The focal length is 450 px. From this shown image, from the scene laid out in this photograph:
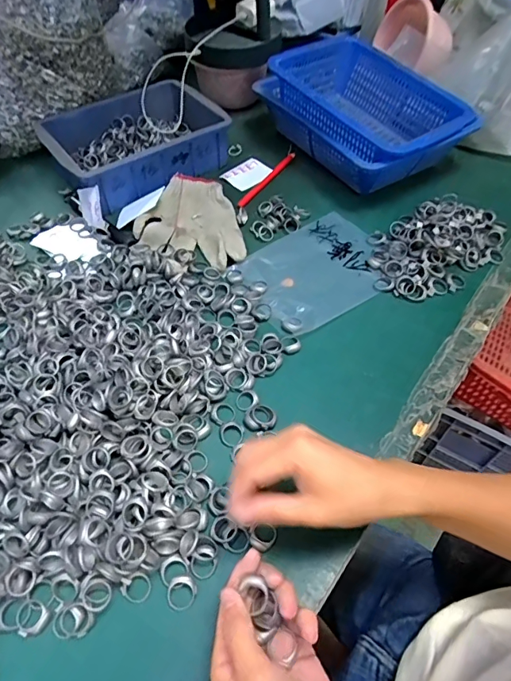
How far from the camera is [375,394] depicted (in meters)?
0.454

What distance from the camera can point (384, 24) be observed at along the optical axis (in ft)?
2.993

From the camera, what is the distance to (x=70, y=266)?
1.830 feet

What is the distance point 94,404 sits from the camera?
42.6 cm

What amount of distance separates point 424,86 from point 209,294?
496 millimetres

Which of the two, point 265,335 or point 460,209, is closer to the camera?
point 265,335

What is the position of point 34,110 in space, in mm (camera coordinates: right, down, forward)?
(-349, -363, 707)

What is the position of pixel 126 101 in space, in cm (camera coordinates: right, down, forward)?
(-21.4, -39.5, 74.1)

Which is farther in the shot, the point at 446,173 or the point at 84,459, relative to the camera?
the point at 446,173

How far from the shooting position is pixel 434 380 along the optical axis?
1.522 feet

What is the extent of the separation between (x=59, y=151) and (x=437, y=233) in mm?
518

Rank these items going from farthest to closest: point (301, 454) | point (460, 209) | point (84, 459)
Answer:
point (460, 209) > point (84, 459) > point (301, 454)

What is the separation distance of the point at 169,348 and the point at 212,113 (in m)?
0.442

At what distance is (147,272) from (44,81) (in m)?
0.389

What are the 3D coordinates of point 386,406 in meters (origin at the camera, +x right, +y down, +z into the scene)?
(0.129, 0.066, 0.444)

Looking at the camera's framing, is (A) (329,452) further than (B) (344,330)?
No

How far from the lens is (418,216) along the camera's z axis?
1.965 ft

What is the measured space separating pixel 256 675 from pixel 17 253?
1.787 feet

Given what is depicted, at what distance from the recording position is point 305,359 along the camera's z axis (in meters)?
0.478

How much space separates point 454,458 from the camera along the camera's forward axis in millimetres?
1024

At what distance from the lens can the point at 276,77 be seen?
2.218ft

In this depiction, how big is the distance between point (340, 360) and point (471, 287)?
20.7cm

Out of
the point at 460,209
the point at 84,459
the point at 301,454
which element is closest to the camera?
the point at 301,454
